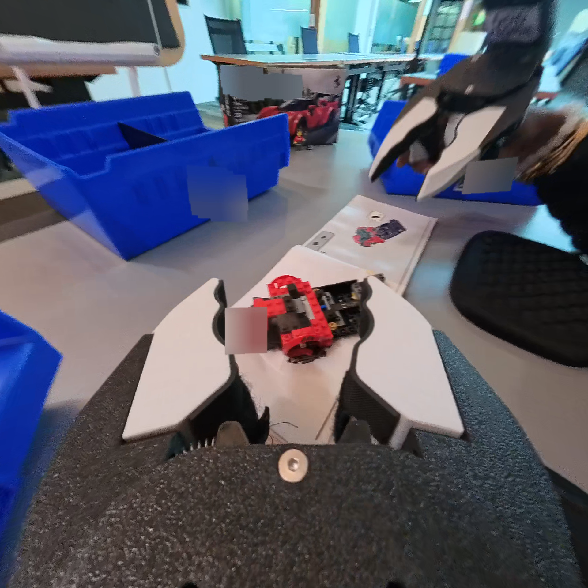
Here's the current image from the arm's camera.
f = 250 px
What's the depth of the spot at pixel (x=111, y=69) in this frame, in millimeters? 1177 millimeters
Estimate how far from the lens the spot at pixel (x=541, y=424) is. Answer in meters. 0.168 meters
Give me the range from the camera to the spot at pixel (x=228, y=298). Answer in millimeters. 238 millimeters
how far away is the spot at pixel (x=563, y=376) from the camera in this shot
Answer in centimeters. 19.5 centimeters
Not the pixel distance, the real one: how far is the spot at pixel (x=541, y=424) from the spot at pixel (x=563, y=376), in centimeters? 5.6 centimeters
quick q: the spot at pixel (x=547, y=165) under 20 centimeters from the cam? nope
